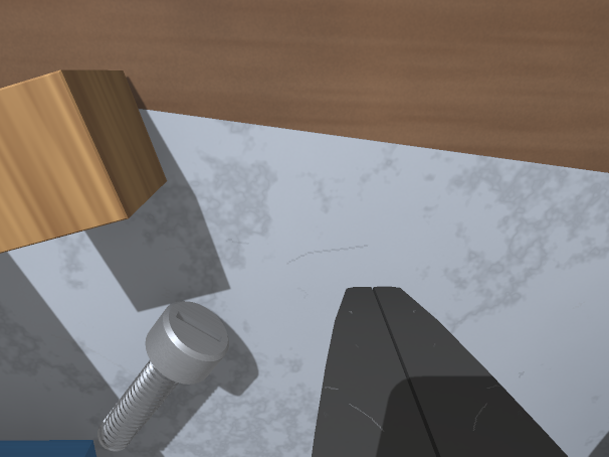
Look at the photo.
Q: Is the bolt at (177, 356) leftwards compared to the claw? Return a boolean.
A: true
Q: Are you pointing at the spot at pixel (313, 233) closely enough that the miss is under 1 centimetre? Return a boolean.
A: false
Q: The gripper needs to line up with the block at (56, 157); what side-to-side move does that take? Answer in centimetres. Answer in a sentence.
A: The lateral offset of the block at (56, 157) from the gripper fingertips is 7 centimetres to the left.
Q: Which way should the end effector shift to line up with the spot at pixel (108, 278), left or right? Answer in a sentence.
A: With respect to the fingers, the spot at pixel (108, 278) is located on the left.
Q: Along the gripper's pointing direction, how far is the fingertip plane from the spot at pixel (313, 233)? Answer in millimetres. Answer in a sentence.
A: The forward distance from the fingertips along the gripper's axis to the spot at pixel (313, 233) is 14 millimetres.
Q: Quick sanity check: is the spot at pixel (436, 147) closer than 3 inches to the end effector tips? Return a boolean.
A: true
